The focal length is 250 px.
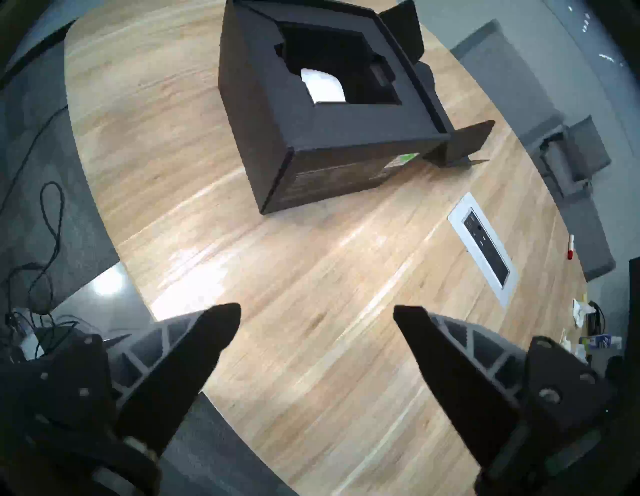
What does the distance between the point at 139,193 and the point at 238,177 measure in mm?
124

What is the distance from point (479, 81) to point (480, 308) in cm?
83.5

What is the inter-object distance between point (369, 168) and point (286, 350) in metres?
0.248

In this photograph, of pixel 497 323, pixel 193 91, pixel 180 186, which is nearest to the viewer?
pixel 180 186

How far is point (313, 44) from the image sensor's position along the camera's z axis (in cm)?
27.3

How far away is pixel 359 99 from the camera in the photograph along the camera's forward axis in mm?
321

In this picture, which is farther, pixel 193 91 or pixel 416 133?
pixel 193 91

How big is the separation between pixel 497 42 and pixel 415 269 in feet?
2.998

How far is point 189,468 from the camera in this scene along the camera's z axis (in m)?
0.773

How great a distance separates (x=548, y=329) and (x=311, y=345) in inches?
27.84

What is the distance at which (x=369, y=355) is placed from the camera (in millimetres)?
335

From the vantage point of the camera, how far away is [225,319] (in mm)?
100

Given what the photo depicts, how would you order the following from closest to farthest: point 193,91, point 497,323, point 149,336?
point 149,336, point 193,91, point 497,323

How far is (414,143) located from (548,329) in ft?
2.337

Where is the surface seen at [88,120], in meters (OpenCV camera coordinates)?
(-0.310, -0.163, 0.262)

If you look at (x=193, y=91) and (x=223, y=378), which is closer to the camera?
(x=223, y=378)

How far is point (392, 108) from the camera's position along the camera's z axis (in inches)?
10.13

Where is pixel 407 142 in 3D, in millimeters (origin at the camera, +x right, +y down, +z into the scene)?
(95, -104, 245)

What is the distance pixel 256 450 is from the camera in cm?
25.2

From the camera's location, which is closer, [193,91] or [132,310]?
[193,91]

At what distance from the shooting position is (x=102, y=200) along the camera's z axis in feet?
0.832

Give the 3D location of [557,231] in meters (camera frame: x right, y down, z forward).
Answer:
(0.840, -0.032, 0.707)

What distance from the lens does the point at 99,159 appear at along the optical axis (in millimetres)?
261
